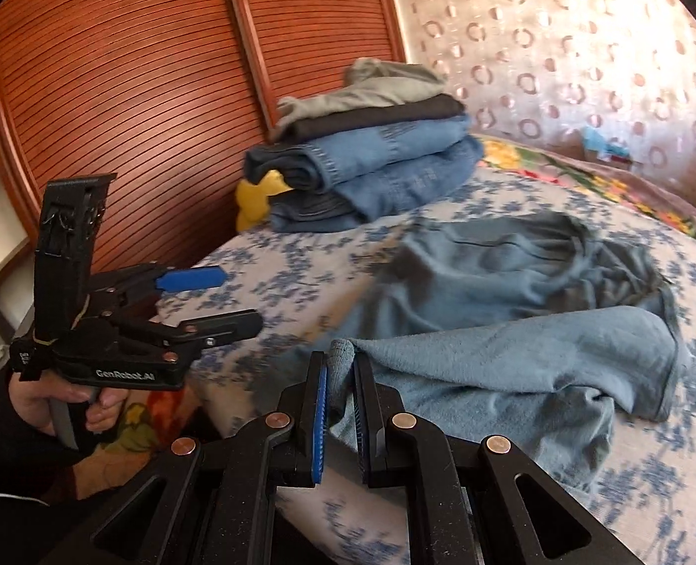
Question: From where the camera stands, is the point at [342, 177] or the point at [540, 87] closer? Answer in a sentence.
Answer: The point at [342, 177] is closest.

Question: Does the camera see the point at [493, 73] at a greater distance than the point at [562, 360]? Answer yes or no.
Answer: Yes

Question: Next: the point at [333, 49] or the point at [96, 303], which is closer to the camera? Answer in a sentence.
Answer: The closer one is the point at [96, 303].

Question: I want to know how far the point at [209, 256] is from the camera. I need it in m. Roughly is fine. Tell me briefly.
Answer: Looks like 0.38 meters.

